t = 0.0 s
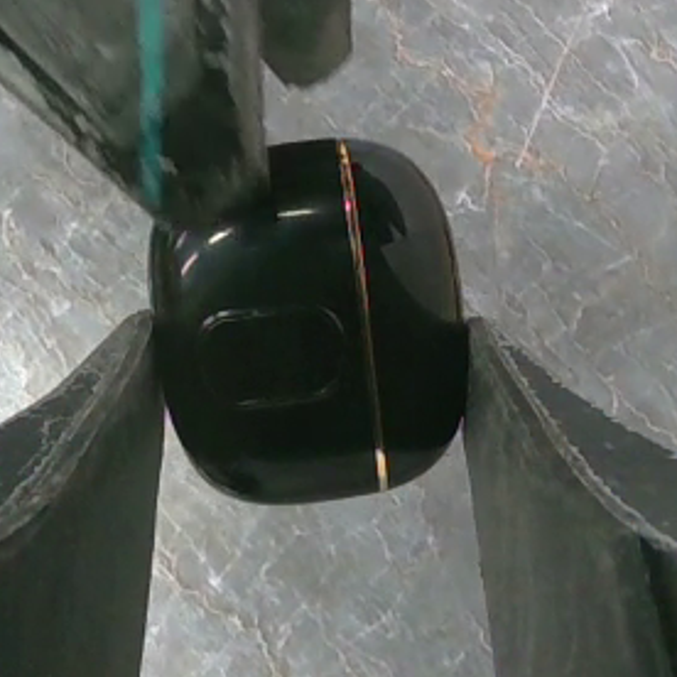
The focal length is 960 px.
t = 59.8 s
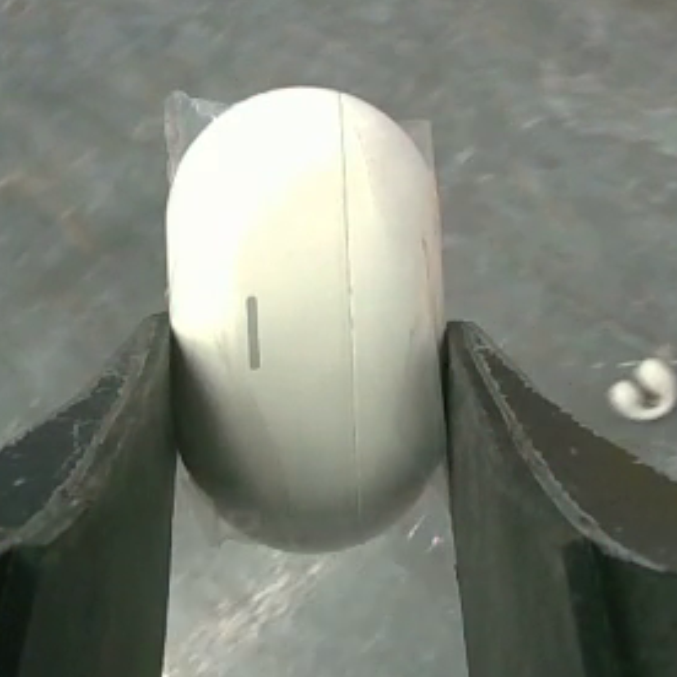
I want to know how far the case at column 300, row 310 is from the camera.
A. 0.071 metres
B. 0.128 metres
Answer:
B.
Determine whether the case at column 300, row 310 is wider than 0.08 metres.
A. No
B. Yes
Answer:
A.
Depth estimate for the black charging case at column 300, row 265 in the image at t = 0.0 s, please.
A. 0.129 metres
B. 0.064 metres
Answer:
A.
